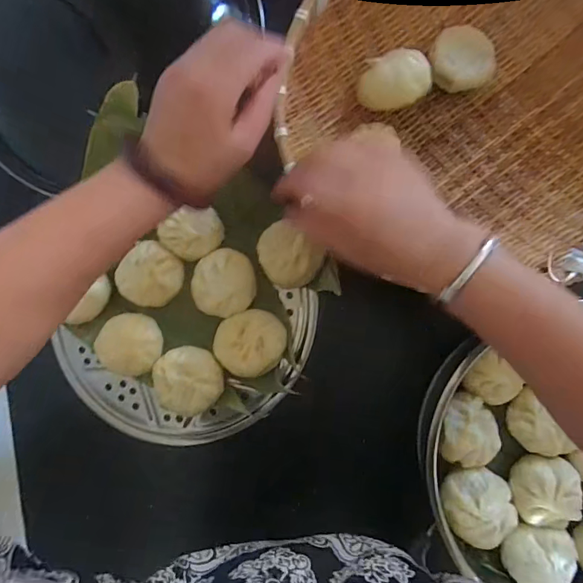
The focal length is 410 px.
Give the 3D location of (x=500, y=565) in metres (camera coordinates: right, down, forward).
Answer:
(0.214, 0.282, 0.425)

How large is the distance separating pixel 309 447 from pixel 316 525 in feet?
0.30

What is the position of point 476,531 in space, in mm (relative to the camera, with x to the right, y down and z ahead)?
(181, 235, 405)

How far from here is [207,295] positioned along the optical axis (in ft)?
1.45

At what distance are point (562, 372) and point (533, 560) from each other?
25.4cm

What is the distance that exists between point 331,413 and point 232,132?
39.0 centimetres

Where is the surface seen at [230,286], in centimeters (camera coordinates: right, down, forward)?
(-6.5, -0.5, 44.0)

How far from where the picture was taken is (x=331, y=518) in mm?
506

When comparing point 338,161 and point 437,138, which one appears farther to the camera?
point 437,138

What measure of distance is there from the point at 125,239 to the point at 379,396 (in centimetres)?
36.0

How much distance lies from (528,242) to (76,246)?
416 mm

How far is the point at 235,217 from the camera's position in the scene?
0.56 meters

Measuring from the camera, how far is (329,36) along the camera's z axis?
439mm

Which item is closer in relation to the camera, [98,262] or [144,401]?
[98,262]

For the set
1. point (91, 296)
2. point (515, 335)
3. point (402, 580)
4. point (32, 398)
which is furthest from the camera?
point (32, 398)

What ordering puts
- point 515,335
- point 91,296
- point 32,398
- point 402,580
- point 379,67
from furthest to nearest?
point 32,398 > point 91,296 > point 379,67 > point 515,335 > point 402,580

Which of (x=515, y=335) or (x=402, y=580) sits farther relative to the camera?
(x=515, y=335)

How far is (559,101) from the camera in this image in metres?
0.45

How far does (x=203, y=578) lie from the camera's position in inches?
11.36

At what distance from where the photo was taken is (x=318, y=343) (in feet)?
1.86

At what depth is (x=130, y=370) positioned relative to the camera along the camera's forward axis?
44.9cm

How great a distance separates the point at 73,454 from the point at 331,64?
56.6 centimetres

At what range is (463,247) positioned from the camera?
0.28 meters
